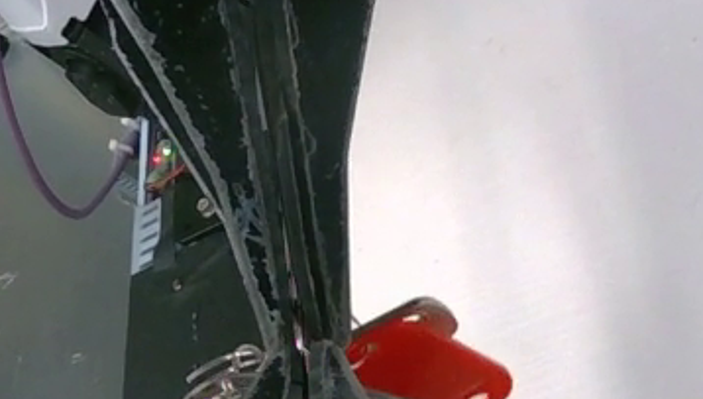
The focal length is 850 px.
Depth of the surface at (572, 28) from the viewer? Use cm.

47.4 cm

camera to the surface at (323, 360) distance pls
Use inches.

5.2 in

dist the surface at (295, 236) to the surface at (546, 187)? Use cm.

31.2 cm

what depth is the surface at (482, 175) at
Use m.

0.463 m

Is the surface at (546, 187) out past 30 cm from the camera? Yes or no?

yes

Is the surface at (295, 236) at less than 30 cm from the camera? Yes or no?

yes

